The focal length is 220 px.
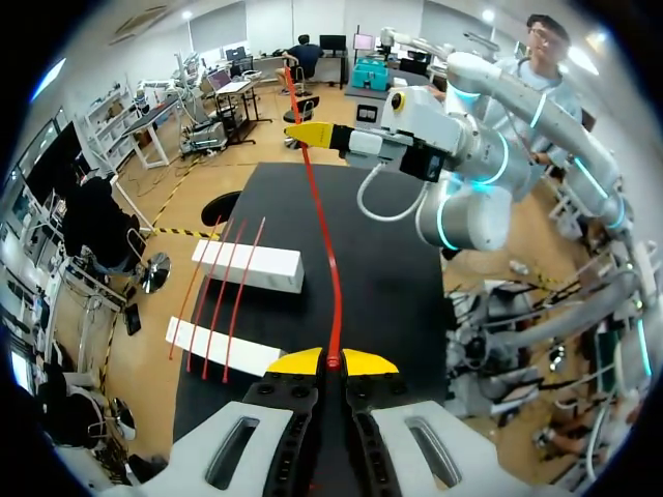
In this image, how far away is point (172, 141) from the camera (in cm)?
247.0

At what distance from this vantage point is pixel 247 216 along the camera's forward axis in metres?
0.675

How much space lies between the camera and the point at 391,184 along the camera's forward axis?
77.8 centimetres

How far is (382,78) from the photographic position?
1306mm

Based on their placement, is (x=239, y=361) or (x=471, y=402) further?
(x=471, y=402)

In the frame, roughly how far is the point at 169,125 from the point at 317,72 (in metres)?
3.224

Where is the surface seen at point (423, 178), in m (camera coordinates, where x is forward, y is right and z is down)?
(0.236, 0.103, -0.093)

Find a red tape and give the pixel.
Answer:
(326, 239)

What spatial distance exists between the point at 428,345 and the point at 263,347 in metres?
0.394

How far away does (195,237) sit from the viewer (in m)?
1.555

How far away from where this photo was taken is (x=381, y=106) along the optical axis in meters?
1.352

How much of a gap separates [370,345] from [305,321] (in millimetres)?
169

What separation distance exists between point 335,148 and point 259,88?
506.5cm

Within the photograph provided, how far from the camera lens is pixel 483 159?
0.228 m

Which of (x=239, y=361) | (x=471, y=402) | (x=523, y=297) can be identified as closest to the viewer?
(x=239, y=361)

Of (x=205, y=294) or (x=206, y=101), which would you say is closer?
(x=205, y=294)

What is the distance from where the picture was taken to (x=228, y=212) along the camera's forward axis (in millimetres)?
912

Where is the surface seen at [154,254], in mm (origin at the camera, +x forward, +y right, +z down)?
(1460, -1616, -19)
